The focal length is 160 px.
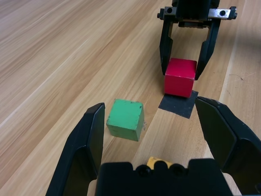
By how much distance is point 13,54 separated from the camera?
0.377 m

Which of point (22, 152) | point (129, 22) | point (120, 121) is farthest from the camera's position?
point (129, 22)

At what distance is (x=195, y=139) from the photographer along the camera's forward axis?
221 millimetres

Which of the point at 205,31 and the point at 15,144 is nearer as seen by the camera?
the point at 15,144

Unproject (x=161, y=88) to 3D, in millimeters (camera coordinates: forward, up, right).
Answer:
(278, 18, 53)

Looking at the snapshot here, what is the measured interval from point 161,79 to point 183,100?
0.185 ft

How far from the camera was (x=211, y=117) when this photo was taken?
9.9 centimetres

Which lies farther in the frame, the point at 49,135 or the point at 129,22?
the point at 129,22

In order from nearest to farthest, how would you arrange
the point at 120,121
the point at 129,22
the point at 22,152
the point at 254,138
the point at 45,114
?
the point at 254,138 → the point at 120,121 → the point at 22,152 → the point at 45,114 → the point at 129,22

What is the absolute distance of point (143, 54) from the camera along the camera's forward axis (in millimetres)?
331

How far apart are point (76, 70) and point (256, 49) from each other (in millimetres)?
350

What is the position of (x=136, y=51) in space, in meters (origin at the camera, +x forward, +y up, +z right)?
(0.339, 0.100, 0.014)

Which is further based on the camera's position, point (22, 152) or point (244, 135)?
point (22, 152)

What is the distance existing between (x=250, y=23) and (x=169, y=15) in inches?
9.88

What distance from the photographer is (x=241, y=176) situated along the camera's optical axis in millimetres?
77

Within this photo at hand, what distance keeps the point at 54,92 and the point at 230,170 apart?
293 mm

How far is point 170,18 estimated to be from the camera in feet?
0.724

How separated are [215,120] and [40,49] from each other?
1.337 ft

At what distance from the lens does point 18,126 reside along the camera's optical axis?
26.1cm

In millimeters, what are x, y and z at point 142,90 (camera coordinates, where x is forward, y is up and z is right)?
(279, 14, 20)

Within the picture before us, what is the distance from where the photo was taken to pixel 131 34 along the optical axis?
375 millimetres

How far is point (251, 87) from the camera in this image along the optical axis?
259mm

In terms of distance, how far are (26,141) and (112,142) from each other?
13.4 cm
